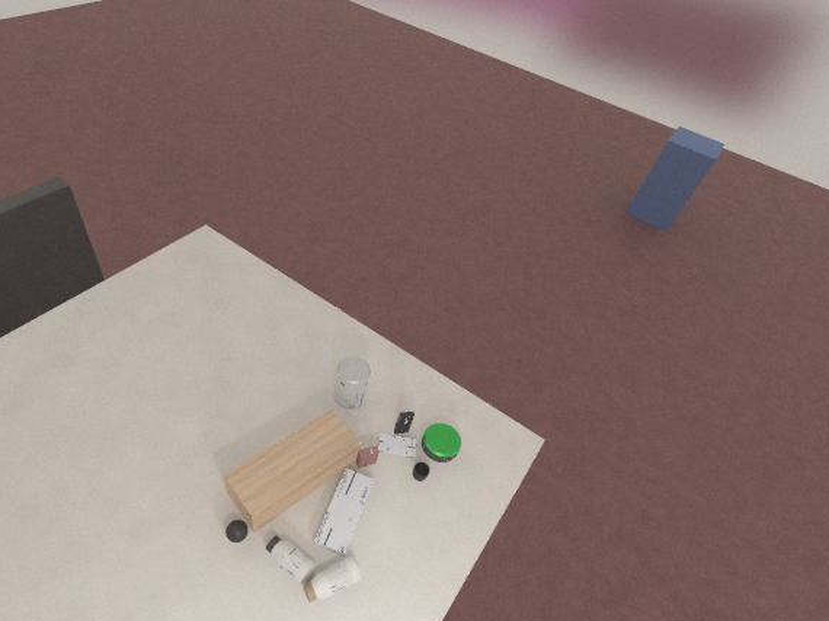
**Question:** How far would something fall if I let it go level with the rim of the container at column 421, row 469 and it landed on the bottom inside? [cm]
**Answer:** 2.1

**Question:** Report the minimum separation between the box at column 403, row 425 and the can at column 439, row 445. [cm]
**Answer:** 3.4

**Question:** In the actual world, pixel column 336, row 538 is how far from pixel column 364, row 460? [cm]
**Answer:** 16.9

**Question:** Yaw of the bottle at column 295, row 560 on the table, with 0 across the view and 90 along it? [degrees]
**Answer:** 33

